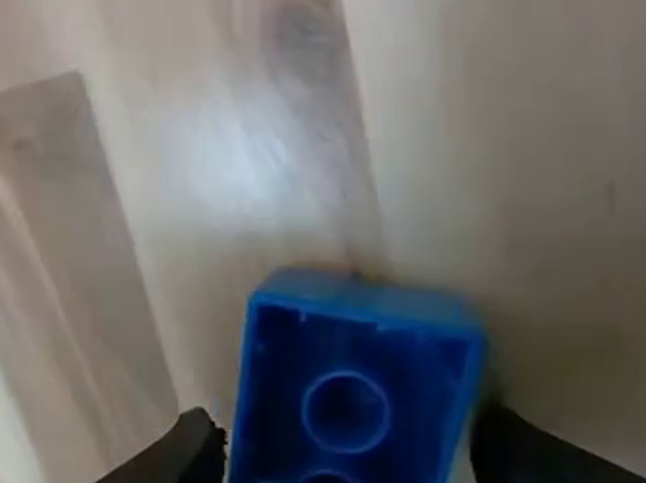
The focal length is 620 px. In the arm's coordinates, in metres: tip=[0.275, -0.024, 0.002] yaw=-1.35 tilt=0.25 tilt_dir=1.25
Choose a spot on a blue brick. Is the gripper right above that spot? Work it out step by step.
Blue brick: at (344, 466)
Where the gripper would land: (348, 443)
Offset right in the picture ≈ 0.001 m
Offset up in the picture ≈ 0.003 m
Picture right, in the arm's axes = (cos(yaw), sin(yaw)) = (cos(-1.35), sin(-1.35)) = (0.219, -0.976)
Picture up, in the arm's axes = (-sin(yaw), cos(yaw)) = (0.976, 0.219)
Move = offset right * picture right + offset up * picture up = 0.001 * (0.219, -0.976) + 0.003 * (0.976, 0.219) = (0.003, 0.000) m
New position = tip + move = (0.275, -0.024) + (0.003, 0.000) = (0.278, -0.024) m
Length of the move = sqrt(0.003^2 + 0.000^2) = 0.003 m
Lined up (within 0.02 m)? 0.003 < 0.02, so yes
